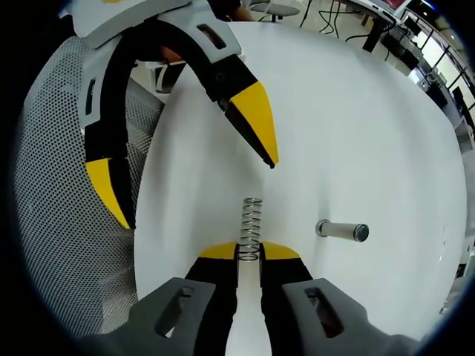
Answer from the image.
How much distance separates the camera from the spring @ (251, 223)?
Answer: I'd say 128 mm.
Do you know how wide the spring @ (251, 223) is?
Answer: Something like 16 mm.
